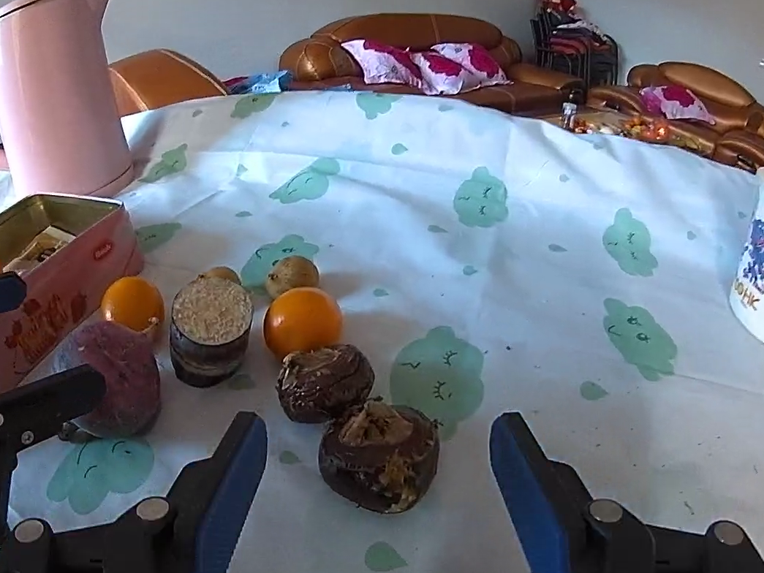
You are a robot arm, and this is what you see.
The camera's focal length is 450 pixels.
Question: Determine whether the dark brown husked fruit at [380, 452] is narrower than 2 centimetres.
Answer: no

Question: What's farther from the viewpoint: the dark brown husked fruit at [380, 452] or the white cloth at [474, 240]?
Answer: the white cloth

